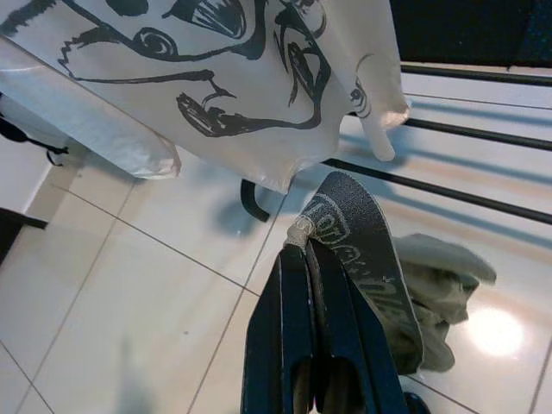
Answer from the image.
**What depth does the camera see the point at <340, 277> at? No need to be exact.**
Roughly 8 centimetres

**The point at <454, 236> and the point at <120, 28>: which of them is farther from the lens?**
The point at <454, 236>

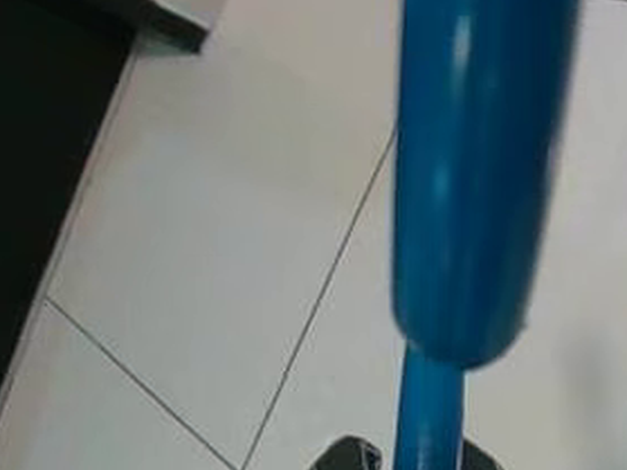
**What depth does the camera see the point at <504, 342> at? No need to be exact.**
Roughly 7 centimetres

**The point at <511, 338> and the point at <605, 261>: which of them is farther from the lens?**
The point at <605, 261>

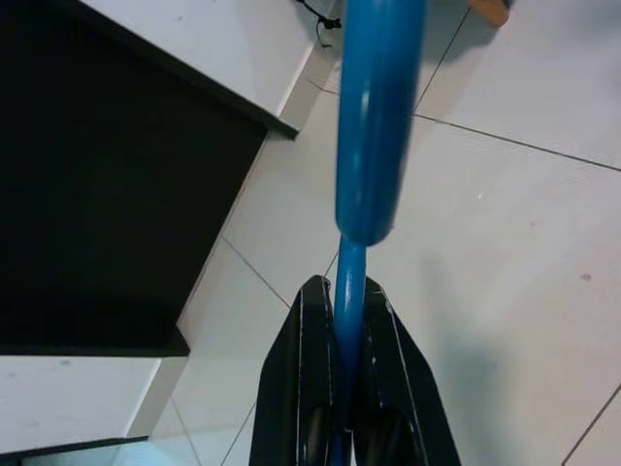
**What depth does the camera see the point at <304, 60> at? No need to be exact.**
Roughly 106 centimetres

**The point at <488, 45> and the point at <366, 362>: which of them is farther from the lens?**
The point at <488, 45>

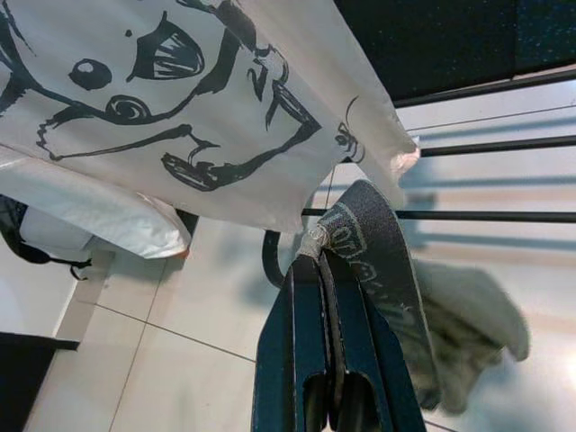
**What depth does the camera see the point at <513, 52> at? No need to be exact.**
Roughly 75 centimetres

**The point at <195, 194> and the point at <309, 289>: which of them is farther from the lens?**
The point at <195, 194>

